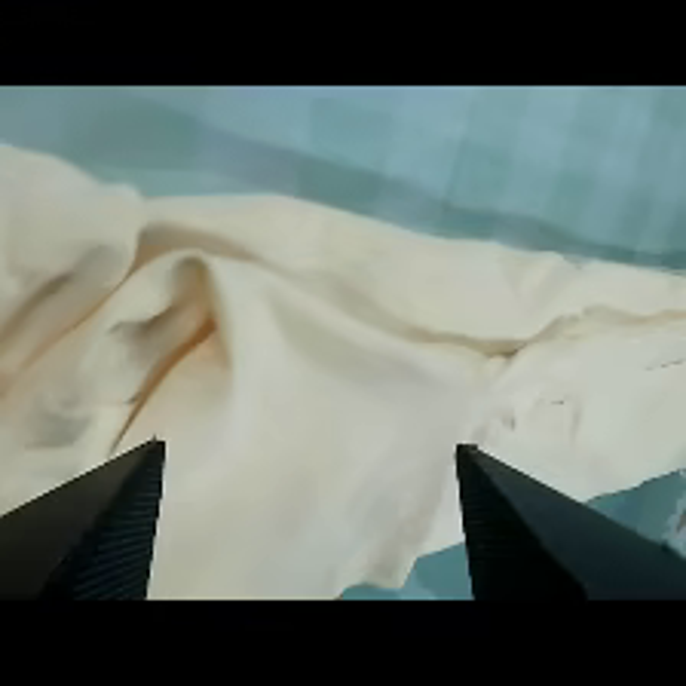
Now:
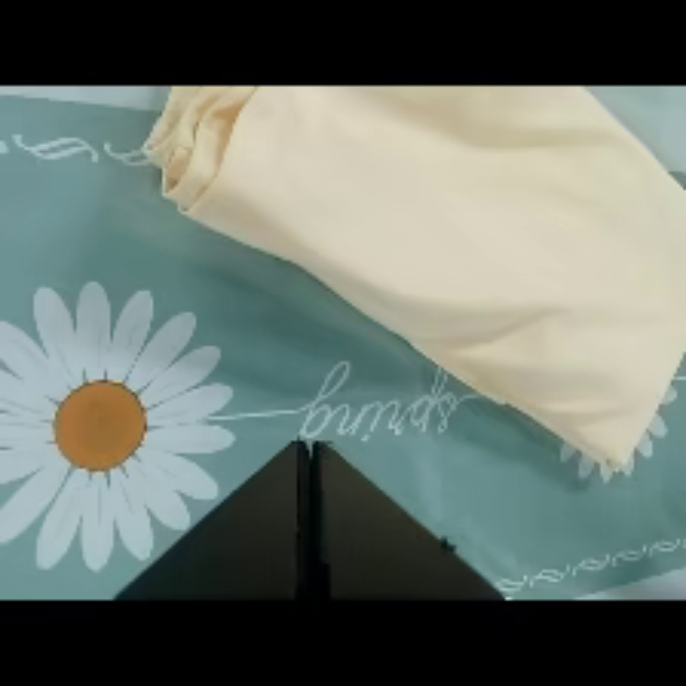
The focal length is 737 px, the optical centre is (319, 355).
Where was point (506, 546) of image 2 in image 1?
out of view
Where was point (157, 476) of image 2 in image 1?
out of view
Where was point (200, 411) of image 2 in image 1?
out of view
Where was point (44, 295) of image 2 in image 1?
out of view
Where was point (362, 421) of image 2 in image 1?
out of view
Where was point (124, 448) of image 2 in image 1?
out of view
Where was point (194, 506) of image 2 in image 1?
out of view
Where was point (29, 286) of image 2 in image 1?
out of view
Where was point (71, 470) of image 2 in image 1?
out of view
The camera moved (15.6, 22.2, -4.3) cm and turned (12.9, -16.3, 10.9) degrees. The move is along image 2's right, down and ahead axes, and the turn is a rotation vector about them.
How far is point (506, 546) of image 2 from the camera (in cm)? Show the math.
Same point in image 1: out of view, so can't triangulate
Depth by eye ~ 42.7 cm
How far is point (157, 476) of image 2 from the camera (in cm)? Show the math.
Same point in image 1: out of view, so can't triangulate
Depth by eye ~ 32.7 cm
